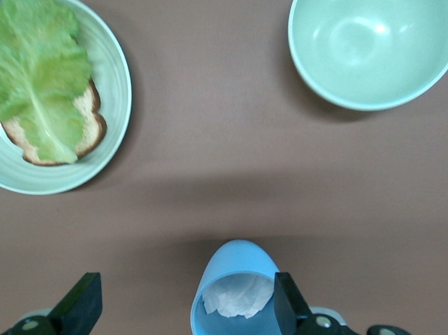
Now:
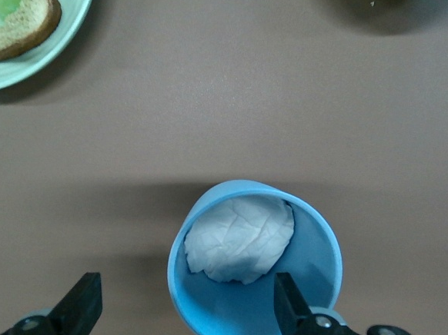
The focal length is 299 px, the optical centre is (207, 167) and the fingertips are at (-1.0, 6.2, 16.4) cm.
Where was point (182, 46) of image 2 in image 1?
[192, 141]
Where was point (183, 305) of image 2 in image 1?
out of view
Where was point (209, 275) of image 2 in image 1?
[221, 313]
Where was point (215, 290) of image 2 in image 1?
[225, 323]
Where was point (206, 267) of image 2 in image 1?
[218, 307]
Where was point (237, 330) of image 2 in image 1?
out of view
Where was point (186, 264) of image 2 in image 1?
[203, 308]
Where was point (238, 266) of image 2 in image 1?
[241, 305]
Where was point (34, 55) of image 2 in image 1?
[90, 158]
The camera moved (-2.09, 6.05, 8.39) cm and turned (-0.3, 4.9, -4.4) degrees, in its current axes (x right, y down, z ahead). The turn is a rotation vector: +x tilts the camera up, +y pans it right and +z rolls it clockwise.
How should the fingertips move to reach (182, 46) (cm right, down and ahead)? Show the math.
Match in image 1: (192, 141)
Lens distortion: small
Without the rotation = (192, 141) rotated by (0.3, -4.9, 4.4) degrees = (168, 137)
Disparity in y = 137 - 46 = 91 px
Pixels from centre = 137 - 167 = -30 px
Depth = (focal length · move down - pixels from centre · move ahead) / disparity = (299 · 6.05 - (-30) · 8.39) / 91 = (1808.95 - (-251.7)) / 91 = 2060.65 / 91 = 22.6 cm
Right of the camera = (x - centre x) · depth / focal length = (182 - 207) · 22.6 / 299 = -1.9 cm
Down from the camera = (y - centre y) · depth / focal length = (46 - 167) · 22.6 / 299 = -9.1 cm
From the fingertips = (right, down, depth) - fingertips = (-1.9, -9.1, 22.6) - (-1.0, 6.2, 16.4) = (-0.9, -15.3, 6.2) cm
Would the fingertips close on that exact spot? no
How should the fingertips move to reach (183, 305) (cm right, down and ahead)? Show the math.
Match in image 1: out of view, so can't triangulate
Estimated depth ≈ 14.5 cm
Right of the camera = (x - centre x) · depth / focal length = (183 - 207) · 14.5 / 299 = -1.2 cm
Down from the camera = (y - centre y) · depth / focal length = (305 - 167) · 14.5 / 299 = 6.7 cm
From the fingertips = (right, down, depth) - fingertips = (-1.2, 6.7, 14.5) - (-1.0, 6.2, 16.4) = (-0.2, 0.5, -1.9) cm
Would the fingertips close on that exact spot? yes
